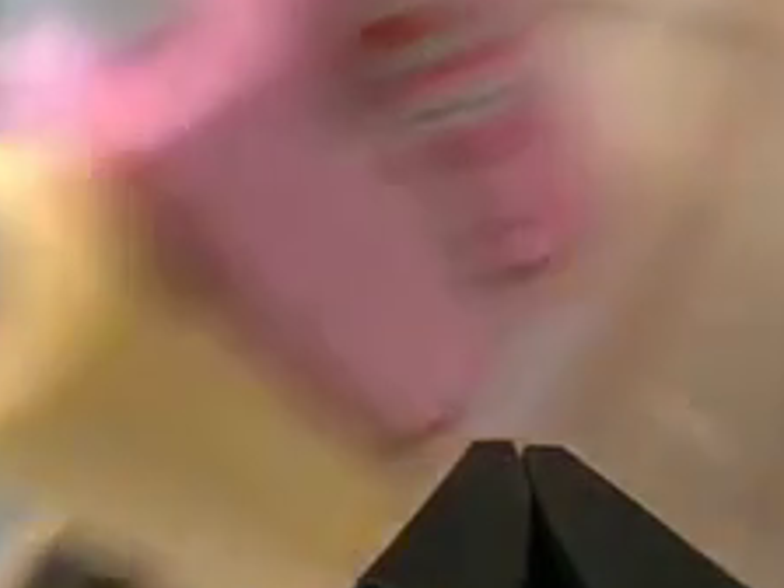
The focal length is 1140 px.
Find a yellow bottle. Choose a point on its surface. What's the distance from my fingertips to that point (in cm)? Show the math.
Where the fingertips would meet: at (523, 520), depth ≈ 11.0 cm
Yellow bottle: at (8, 365), depth ≈ 14.7 cm
Forward = object depth − fingertip depth = 14.7 − 11.0 = 3.7 cm
Right of the fingertips ≈ -6.3 cm
Down from the fingertips ≈ -1.3 cm
Distance = √(forward² + right² + down²) = √(3.7² + (-6.3)² + (-1.3)²) = 7.4 cm
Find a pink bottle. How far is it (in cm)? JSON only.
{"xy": [148, 64], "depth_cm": 15.5}
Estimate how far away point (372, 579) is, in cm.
7.6
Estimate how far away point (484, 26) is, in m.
0.20
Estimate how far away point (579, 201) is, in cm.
27.0
